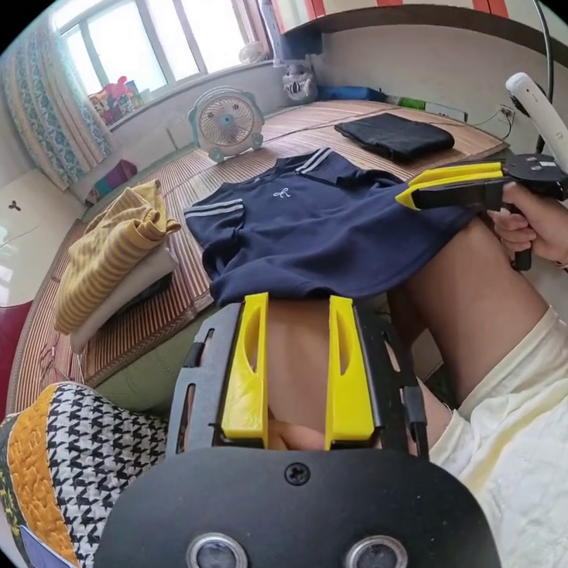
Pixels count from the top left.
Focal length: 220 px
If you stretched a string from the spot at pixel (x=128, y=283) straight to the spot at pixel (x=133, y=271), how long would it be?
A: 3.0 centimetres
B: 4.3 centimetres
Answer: A
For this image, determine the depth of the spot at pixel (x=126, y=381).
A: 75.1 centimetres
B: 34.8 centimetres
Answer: B
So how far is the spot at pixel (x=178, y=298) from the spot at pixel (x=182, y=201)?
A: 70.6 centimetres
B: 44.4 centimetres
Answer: B
